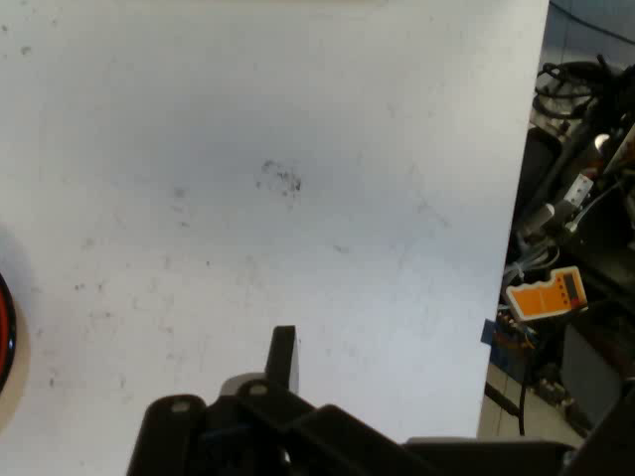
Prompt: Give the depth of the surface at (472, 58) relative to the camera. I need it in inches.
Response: 19.0 in.

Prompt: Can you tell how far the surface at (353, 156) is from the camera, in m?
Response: 0.452 m.

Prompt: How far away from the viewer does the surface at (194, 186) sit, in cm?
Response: 42.6 cm.

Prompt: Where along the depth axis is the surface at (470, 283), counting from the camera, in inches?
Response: 17.5 in.

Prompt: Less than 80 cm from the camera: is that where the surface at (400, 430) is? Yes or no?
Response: Yes.

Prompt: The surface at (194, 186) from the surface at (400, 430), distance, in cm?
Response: 22.2 cm.

